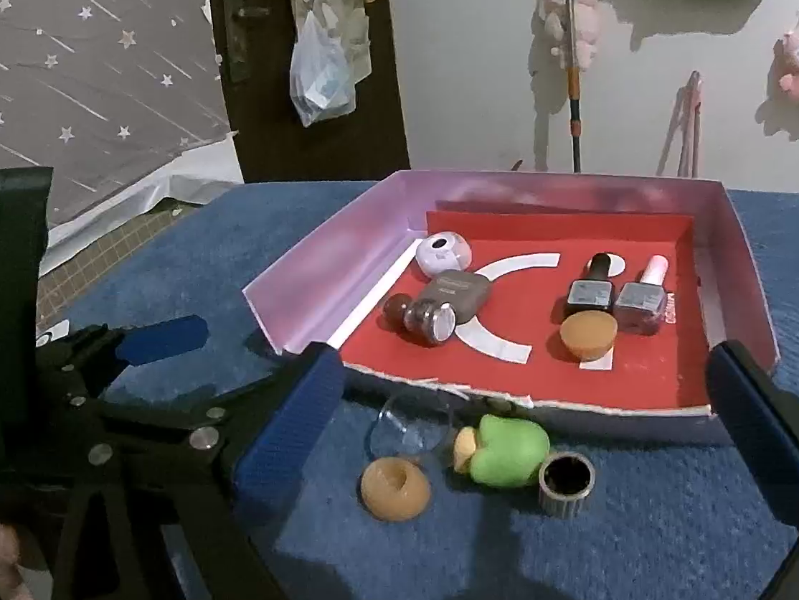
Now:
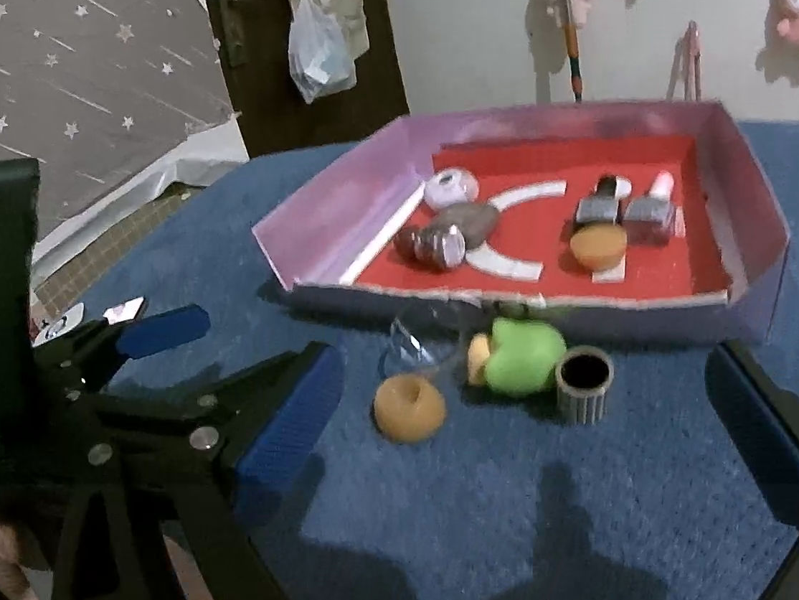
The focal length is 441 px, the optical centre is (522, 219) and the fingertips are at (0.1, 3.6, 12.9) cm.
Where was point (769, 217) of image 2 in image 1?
[758, 320]
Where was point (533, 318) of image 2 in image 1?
[520, 416]
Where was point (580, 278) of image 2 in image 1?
[568, 364]
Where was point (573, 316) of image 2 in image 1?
[559, 416]
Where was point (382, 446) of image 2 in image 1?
[368, 523]
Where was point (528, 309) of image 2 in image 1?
[515, 407]
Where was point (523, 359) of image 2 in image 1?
[509, 457]
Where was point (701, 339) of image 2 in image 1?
[683, 441]
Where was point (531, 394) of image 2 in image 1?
[515, 487]
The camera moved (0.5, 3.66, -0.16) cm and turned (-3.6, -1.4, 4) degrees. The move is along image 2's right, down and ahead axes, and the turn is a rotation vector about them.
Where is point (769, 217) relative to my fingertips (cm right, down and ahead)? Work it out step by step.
Same point in image 1: (758, 320)
Lens distortion: too large to triangulate
Depth by eye ≈ 20.6 cm
Right of the camera ≈ 13.0 cm
Down from the camera ≈ -0.1 cm
Offset = (right, down, depth) − fingertips = (13.0, -0.1, 20.6) − (0.1, 3.6, 12.9) = (12.9, -3.7, 7.7) cm
Between the fingers? no
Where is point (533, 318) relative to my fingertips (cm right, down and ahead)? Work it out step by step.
Same point in image 1: (520, 416)
Lens distortion: too large to triangulate
Depth by eye ≈ 21.9 cm
Right of the camera = (x − centre x) × depth ÷ focal length = (533 − 522) × 21.9 ÷ 441 = 0.5 cm
Down from the camera = (y − centre y) × depth ÷ focal length = (318 − 219) × 21.9 ÷ 441 = 4.9 cm
Offset = (right, down, depth) − fingertips = (0.5, 4.9, 21.9) − (0.1, 3.6, 12.9) = (0.4, 1.3, 9.0) cm
Between the fingers? no
